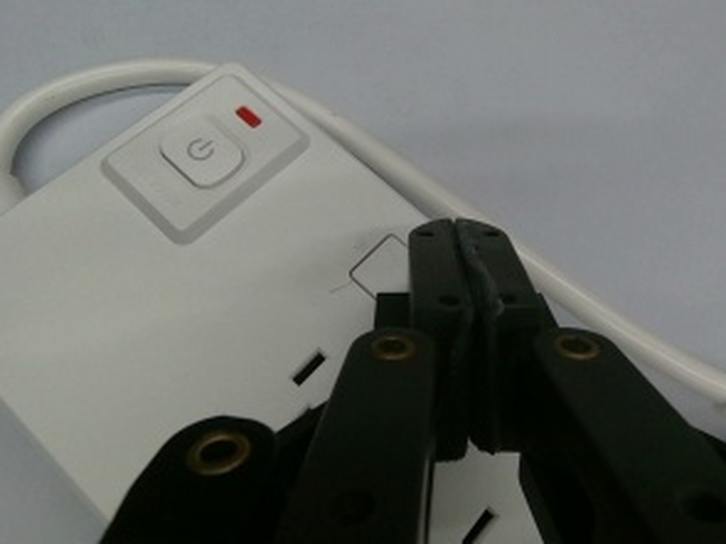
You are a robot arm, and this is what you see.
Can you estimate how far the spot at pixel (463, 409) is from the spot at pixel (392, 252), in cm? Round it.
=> 5 centimetres
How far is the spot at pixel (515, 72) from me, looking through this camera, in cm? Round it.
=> 17 centimetres
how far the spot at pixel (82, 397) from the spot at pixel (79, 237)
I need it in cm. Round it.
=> 3 centimetres
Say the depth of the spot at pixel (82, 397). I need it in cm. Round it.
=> 11 centimetres
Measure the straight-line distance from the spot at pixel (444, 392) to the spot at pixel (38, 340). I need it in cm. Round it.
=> 8 centimetres
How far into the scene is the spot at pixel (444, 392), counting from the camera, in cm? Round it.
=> 8 centimetres
